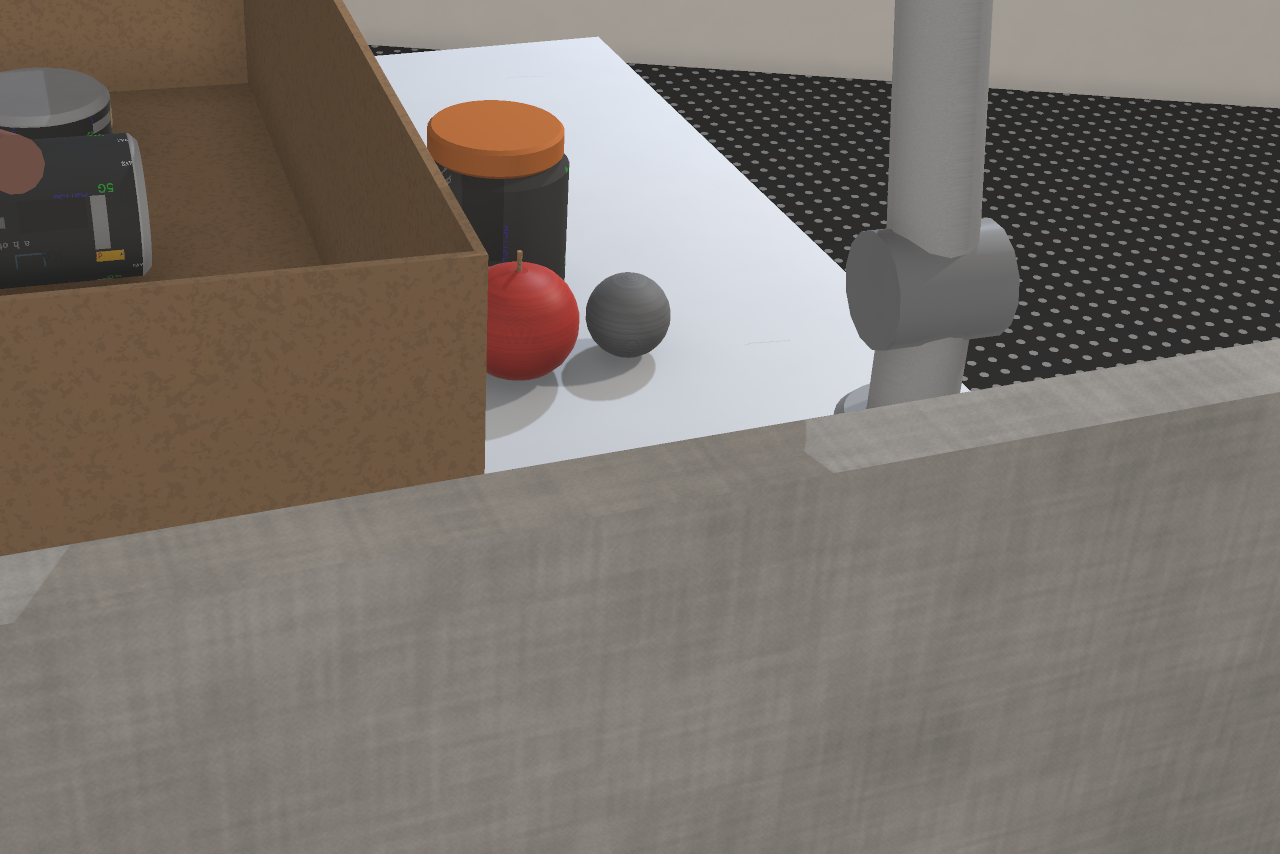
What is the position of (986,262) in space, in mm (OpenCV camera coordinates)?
(147, -70, 797)

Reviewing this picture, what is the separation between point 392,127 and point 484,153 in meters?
0.144

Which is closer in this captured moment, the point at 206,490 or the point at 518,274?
the point at 206,490

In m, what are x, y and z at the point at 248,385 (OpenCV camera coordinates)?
(-0.137, -0.015, 0.660)

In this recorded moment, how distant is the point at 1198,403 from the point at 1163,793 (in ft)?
0.386

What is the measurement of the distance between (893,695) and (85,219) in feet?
2.105

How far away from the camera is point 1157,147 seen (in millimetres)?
3595

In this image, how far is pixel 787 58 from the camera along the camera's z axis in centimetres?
379.7

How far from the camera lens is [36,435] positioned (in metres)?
0.643

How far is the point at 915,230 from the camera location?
790 millimetres

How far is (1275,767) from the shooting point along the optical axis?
1.579 ft

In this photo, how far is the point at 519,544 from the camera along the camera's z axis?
1.145ft

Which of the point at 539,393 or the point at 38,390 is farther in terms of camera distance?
the point at 539,393

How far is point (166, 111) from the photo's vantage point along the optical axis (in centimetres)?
117.7

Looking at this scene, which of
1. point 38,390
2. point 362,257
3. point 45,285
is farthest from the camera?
point 45,285

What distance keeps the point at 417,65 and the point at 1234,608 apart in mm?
930

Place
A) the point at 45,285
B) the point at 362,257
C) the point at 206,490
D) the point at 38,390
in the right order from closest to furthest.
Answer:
the point at 38,390 → the point at 206,490 → the point at 362,257 → the point at 45,285

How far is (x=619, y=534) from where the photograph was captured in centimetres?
35.7

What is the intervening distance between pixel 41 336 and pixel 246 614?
0.325 meters

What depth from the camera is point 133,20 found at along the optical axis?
1180mm

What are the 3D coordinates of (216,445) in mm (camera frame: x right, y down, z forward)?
(-150, 7, 668)

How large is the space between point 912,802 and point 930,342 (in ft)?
1.315
